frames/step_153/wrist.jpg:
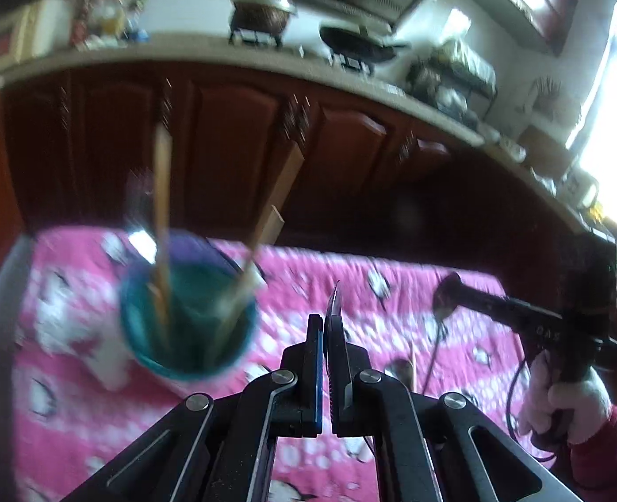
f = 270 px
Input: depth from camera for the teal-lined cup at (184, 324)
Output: 23.7 centimetres
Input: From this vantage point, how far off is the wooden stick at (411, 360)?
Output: 37.0 centimetres
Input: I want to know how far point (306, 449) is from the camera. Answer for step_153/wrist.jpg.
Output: 24.2 centimetres
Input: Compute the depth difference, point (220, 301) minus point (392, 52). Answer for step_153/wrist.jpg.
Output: -53.3 centimetres
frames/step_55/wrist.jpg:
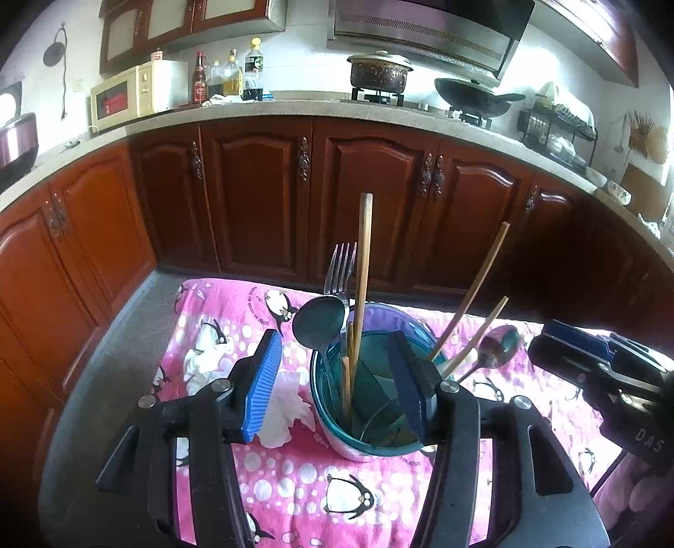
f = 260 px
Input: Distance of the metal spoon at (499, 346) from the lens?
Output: 14.7 centimetres
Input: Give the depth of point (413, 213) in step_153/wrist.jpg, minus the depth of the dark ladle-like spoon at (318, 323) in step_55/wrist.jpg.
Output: 101.3 centimetres
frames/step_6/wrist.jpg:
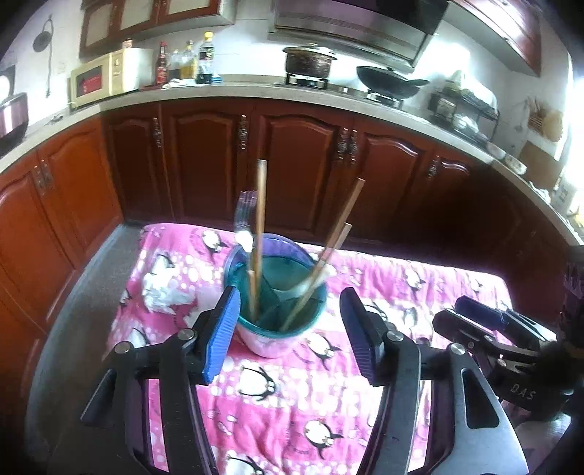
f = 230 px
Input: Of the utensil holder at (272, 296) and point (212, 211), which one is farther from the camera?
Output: point (212, 211)
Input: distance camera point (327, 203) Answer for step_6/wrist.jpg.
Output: 101.0 centimetres
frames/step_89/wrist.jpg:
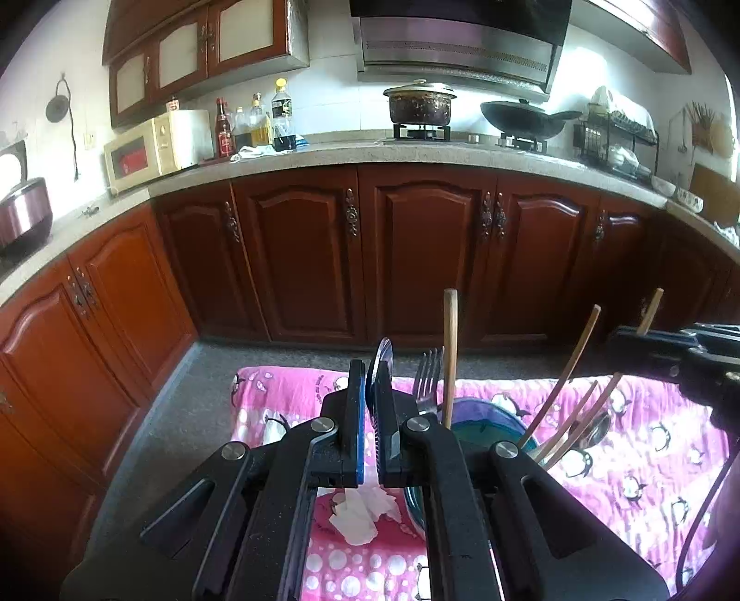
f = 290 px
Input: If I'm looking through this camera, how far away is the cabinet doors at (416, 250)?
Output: 85.3 centimetres
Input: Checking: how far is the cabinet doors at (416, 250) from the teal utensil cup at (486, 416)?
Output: 69.1 centimetres
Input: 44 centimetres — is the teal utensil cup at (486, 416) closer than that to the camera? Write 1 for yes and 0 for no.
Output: 1
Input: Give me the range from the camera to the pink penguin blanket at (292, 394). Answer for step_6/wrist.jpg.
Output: 25.2 centimetres
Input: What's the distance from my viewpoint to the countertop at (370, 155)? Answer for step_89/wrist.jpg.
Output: 68.8 centimetres
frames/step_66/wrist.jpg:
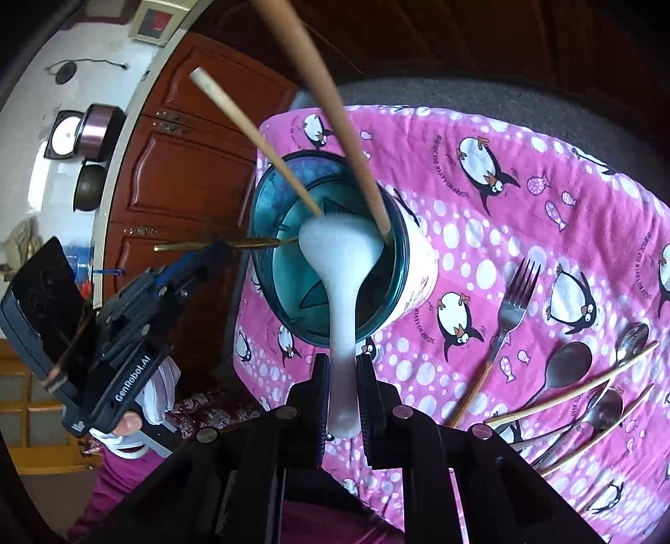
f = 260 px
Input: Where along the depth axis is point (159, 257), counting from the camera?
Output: 88.2 centimetres
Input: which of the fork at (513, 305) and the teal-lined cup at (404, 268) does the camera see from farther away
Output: the fork
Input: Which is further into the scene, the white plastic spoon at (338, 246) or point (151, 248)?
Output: point (151, 248)
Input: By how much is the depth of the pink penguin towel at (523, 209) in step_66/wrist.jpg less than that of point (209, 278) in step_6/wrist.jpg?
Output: 20.3 centimetres
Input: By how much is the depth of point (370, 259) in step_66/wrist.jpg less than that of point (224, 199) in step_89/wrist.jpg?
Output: 65.0 centimetres
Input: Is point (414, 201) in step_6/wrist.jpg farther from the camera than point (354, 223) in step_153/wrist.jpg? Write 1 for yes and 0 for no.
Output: 0
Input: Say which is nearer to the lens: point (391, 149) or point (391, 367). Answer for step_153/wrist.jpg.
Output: point (391, 367)
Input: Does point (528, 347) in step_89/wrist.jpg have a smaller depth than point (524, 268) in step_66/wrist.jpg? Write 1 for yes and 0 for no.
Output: 0
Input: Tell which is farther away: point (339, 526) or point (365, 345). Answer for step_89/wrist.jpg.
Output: point (365, 345)
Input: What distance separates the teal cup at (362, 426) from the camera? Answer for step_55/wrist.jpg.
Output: 19.4 centimetres
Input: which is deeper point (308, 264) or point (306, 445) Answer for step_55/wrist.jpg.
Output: point (308, 264)
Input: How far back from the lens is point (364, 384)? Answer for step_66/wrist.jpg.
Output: 10.1 centimetres
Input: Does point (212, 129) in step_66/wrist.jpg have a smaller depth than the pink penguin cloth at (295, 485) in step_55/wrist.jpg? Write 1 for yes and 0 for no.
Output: 0
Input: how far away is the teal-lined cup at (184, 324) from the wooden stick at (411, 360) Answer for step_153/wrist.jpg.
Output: 32.1 centimetres
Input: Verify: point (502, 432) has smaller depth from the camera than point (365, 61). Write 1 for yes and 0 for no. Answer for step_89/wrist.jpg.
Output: 1
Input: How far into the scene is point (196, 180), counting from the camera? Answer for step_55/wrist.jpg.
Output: 83.0 centimetres
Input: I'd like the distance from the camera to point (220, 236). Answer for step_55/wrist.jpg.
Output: 98.6 centimetres
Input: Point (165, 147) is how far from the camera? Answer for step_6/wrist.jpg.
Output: 84.2 centimetres
